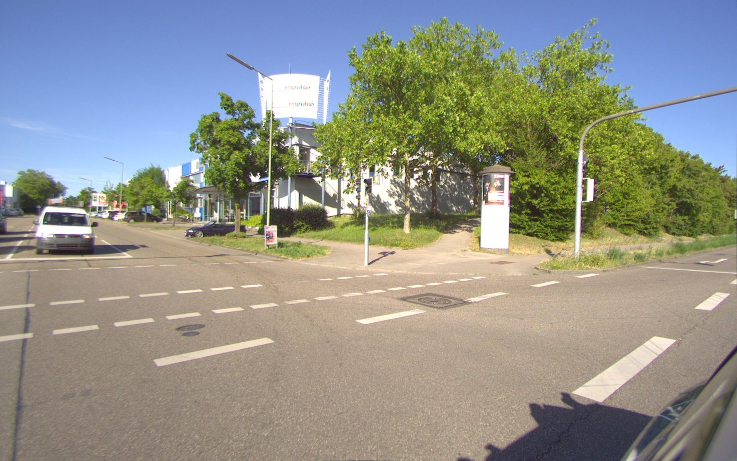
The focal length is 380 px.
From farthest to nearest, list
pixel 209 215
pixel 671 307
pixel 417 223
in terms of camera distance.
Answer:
1. pixel 209 215
2. pixel 417 223
3. pixel 671 307

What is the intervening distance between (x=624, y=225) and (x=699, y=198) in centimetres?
1614

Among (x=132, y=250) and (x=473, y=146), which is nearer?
(x=132, y=250)

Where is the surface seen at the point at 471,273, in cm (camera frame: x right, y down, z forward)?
(349, 146, 1226)

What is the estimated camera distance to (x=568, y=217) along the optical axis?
23.2m

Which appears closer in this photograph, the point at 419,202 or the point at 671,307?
the point at 671,307

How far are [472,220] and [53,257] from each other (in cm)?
2947

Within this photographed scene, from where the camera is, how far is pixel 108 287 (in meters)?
8.45

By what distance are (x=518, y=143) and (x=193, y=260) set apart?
2123 cm

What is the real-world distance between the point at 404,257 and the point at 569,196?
12.9 meters

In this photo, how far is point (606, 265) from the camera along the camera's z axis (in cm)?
1422

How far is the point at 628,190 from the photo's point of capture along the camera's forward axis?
3444cm

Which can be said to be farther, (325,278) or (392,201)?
(392,201)

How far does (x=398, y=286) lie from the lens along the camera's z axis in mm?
9445

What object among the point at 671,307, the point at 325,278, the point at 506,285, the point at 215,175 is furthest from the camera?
the point at 215,175

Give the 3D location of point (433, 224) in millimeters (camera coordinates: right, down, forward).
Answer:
(5492, -127, 30084)

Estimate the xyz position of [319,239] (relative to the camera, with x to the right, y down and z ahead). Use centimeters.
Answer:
(-308, 88, 2637)

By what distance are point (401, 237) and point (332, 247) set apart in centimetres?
458

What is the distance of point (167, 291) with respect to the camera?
8209 millimetres

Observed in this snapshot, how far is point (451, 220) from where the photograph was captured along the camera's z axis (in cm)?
3365

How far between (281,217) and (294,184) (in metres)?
8.89

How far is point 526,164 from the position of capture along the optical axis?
2491 centimetres

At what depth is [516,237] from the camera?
2230cm
